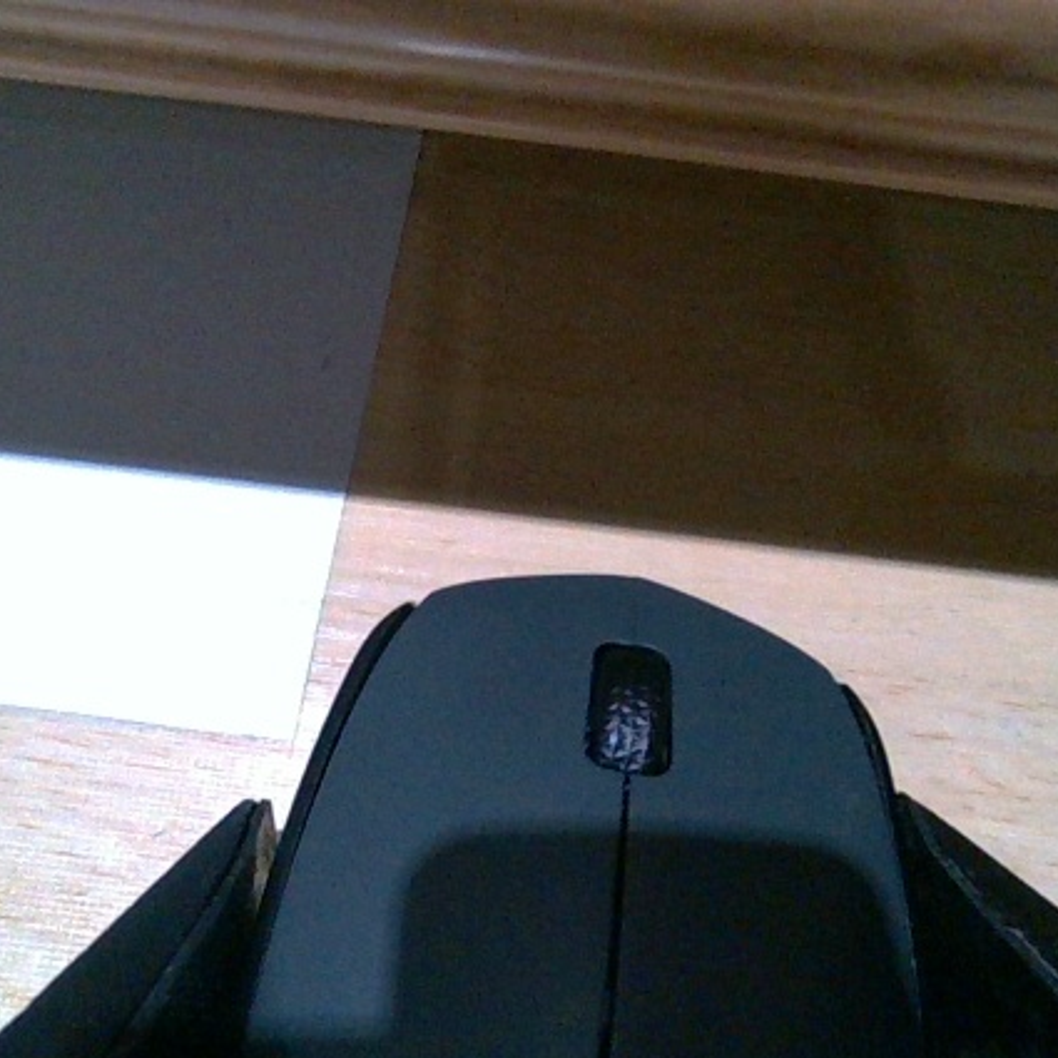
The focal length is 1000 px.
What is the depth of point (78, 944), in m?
0.11
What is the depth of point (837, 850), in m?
0.09
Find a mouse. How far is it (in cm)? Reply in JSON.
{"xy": [583, 944], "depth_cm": 8.1}
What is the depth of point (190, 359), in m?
0.14
